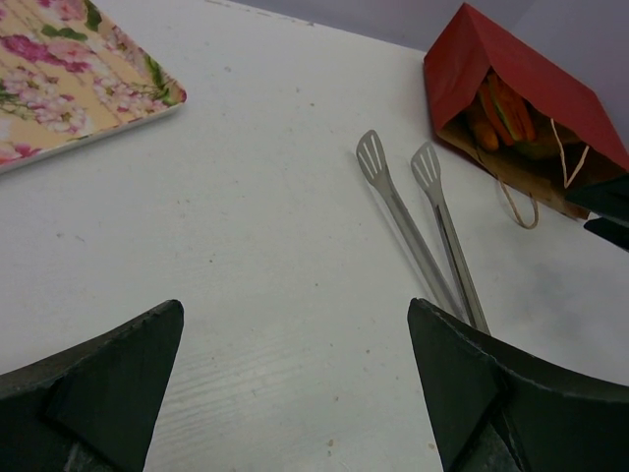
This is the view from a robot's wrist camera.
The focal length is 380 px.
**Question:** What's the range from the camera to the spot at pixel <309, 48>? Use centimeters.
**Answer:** It's roughly 55.8 centimeters from the lens.

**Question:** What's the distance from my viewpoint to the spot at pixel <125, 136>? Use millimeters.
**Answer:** The spot at pixel <125, 136> sits about 326 millimeters away.

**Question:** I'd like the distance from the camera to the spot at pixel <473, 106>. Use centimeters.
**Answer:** It's about 61.9 centimeters away.

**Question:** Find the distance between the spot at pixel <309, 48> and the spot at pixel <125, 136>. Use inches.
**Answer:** Straight line: 13.2 inches.

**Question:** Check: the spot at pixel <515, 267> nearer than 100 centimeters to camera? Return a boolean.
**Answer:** True

